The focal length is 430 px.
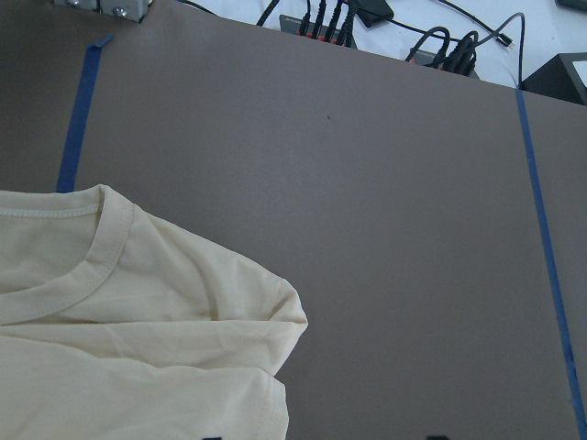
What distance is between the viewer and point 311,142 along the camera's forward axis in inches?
13.65

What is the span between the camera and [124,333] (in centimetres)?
25.9

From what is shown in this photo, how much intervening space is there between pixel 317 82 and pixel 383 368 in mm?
237

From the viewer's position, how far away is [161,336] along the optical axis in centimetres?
26.5

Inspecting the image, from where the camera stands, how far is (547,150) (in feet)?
1.416

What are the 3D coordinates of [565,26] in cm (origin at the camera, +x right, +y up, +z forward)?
(44.8, 32.5, 69.9)

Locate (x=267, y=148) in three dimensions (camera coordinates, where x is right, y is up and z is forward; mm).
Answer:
(-21, 58, 332)

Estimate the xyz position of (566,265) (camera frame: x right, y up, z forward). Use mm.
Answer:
(249, -39, 389)

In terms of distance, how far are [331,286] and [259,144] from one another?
0.122 meters

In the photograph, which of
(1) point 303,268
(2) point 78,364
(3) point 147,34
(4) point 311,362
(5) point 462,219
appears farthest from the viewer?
(5) point 462,219

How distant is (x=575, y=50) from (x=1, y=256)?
815 mm

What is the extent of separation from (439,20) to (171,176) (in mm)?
493

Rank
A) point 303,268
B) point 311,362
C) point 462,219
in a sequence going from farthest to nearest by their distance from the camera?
point 462,219
point 303,268
point 311,362

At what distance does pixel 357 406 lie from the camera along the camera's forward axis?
0.288m

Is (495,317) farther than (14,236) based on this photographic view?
Yes

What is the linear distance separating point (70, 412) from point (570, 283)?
1.329ft

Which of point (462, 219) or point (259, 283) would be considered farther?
point (462, 219)

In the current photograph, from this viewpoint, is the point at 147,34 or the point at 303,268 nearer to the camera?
the point at 303,268

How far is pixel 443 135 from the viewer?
39.4 cm

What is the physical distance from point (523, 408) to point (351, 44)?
40.0cm

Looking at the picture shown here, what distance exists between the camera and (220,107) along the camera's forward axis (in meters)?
0.331

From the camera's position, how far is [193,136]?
316 mm

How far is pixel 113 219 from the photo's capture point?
27.6 centimetres
